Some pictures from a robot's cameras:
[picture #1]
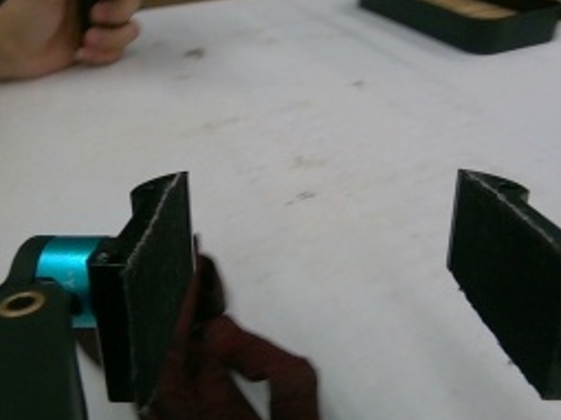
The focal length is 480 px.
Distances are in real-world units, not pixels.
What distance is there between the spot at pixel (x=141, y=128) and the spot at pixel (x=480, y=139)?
About 208 mm
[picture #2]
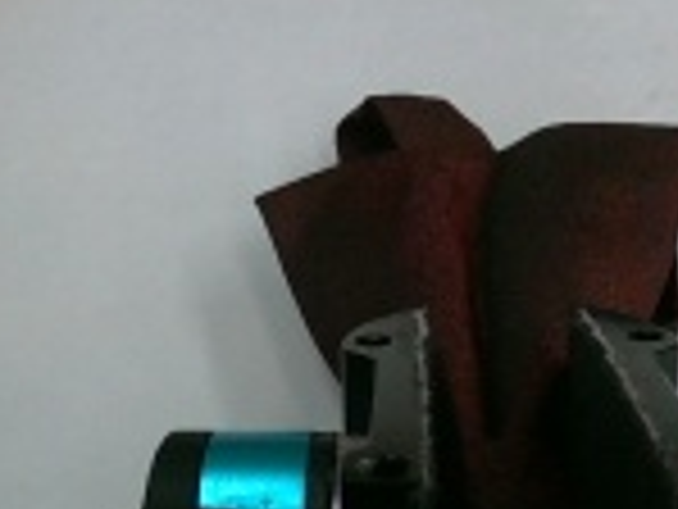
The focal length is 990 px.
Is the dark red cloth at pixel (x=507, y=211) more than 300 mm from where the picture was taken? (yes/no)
No
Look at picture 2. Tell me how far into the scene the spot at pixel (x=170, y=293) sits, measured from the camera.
About 146 mm
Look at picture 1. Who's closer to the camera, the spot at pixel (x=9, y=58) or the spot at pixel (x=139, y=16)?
The spot at pixel (x=9, y=58)
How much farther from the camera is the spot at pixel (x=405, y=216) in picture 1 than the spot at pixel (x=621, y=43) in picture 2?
39 mm
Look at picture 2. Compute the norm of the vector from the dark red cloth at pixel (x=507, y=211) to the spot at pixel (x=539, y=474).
About 45 mm
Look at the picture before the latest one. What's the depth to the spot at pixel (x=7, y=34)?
About 355 mm
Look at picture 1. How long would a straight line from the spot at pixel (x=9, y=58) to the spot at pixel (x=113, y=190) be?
About 204 mm
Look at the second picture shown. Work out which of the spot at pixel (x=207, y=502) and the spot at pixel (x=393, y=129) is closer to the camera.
The spot at pixel (x=207, y=502)
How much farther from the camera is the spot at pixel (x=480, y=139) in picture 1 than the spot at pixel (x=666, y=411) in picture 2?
198 mm
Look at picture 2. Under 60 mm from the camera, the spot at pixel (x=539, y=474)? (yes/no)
No
